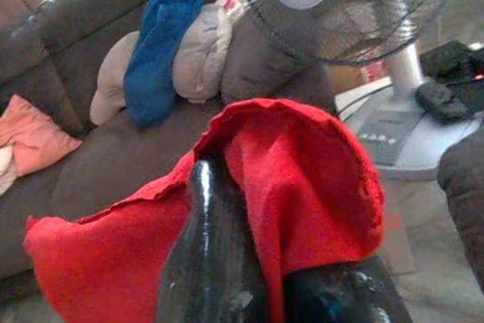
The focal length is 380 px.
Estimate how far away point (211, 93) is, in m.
1.098
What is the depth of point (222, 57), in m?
1.032
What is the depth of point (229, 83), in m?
0.974
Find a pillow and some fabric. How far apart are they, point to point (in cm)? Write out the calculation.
Pillow: pixel (201, 57), depth ≈ 103.8 cm
Fabric: pixel (173, 7), depth ≈ 103.5 cm
Offset in the image plane ≈ 15.4 cm
Depth offset = 103.8 − 103.5 = 0.3 cm
Straight-line distance = √(offset in the image plane² + depth offset²) = √(15.4² + 0.3²) = 15.4 cm
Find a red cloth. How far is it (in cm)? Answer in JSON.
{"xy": [303, 172], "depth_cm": 6.4}
